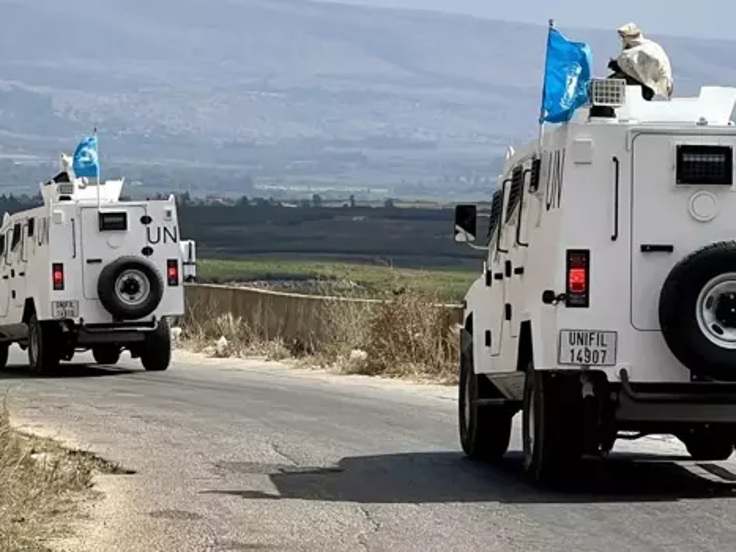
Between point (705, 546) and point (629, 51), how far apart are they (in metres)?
4.87

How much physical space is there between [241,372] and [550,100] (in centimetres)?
1306

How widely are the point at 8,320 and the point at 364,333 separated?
4.82 m

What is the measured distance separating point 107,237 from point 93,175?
2.07 meters

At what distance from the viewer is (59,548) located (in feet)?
41.7

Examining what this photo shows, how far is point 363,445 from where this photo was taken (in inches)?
735

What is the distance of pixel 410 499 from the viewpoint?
14.9 metres

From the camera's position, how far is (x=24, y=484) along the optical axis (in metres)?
14.1

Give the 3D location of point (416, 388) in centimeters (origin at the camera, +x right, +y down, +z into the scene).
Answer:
(57, 131, 2587)

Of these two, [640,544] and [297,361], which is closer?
[640,544]

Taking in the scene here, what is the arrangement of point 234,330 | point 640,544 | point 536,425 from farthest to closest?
point 234,330 → point 536,425 → point 640,544

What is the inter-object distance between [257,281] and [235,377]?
74.8ft

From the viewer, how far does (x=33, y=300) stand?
94.9 feet

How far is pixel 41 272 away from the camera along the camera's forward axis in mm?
28554

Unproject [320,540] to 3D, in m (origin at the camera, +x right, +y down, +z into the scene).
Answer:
(-0.28, 1.55, 13.12)

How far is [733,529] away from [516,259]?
3237 mm

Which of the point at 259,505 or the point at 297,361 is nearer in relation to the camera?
the point at 259,505

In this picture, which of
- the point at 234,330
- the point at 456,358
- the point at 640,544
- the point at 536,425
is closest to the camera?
the point at 640,544

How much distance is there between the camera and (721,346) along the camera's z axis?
14.5 m

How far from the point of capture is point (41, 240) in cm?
2877

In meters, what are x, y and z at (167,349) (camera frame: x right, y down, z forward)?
(-2.58, 0.94, 28.76)

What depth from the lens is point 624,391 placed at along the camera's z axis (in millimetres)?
14584

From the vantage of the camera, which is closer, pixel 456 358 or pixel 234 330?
pixel 456 358
